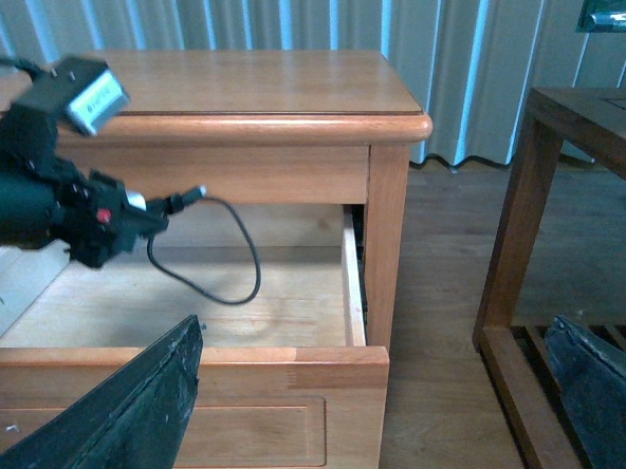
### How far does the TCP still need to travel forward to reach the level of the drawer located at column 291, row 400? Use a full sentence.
Projected onto the approach axis, the distance from the fingertips to the drawer located at column 291, row 400 comes to 9.8 centimetres.

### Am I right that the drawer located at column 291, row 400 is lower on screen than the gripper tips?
Yes.

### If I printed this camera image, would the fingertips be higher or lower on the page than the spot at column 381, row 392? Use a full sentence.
In the camera image, the fingertips appear higher than the spot at column 381, row 392.

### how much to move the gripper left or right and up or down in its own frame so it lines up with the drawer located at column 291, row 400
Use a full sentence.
It's 3.4 centimetres left and 15.4 centimetres down in the gripper's frame.

